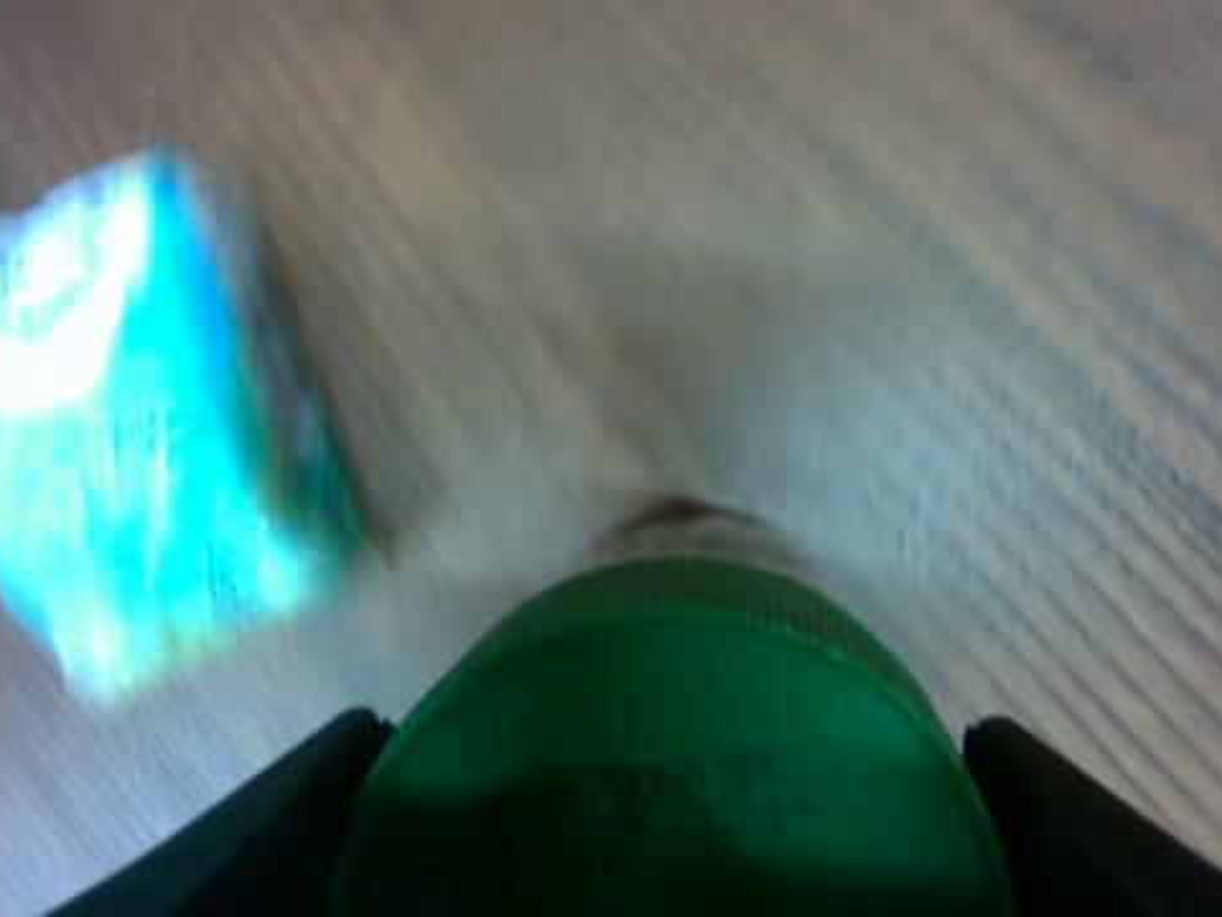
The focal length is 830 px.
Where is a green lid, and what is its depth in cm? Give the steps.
Position in the image: (673, 755)
Edge pixels: (398, 736), (943, 736)
Apparent span = 943 − 398 = 545 px
Actual span ≈ 5.2 cm
Depth = focal length × actual span / apparent span = 830 × 5.2 / 545 = 7.9 cm
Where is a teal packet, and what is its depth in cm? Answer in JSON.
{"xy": [131, 434], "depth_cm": 13.0}
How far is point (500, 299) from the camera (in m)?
0.16
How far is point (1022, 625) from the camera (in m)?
0.17
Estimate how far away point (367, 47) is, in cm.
15.8
